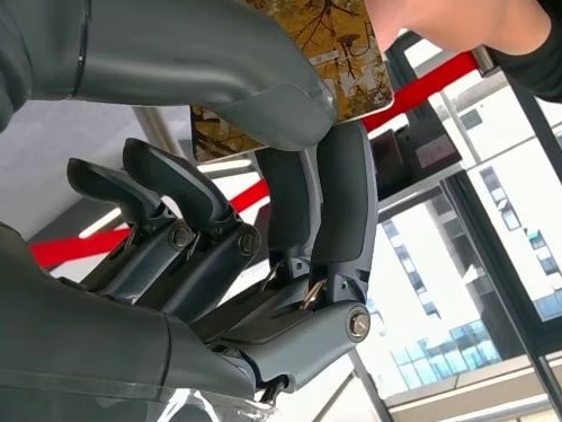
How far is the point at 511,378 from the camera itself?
352.6 cm

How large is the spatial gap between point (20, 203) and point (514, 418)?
375.7cm

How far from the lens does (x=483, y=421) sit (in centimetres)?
362.5

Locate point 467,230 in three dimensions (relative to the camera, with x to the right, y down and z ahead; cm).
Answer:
(130.4, 13.6, 328.4)

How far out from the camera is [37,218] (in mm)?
3460

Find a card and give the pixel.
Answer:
(281, 15)

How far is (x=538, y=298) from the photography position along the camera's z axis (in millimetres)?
3146

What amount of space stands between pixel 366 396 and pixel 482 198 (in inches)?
72.13

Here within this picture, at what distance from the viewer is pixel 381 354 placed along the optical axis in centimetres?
394.5

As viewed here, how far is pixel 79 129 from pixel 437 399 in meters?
3.232

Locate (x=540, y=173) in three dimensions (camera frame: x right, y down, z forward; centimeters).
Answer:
(174.7, -25.6, 313.5)

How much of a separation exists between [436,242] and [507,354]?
98.4 cm

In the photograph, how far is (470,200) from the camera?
10.751 ft

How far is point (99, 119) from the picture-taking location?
256.5 centimetres

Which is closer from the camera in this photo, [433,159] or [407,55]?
[433,159]

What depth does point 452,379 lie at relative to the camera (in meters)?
3.677

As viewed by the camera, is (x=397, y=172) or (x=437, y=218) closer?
(x=397, y=172)

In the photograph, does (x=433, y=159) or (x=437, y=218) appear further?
(x=437, y=218)
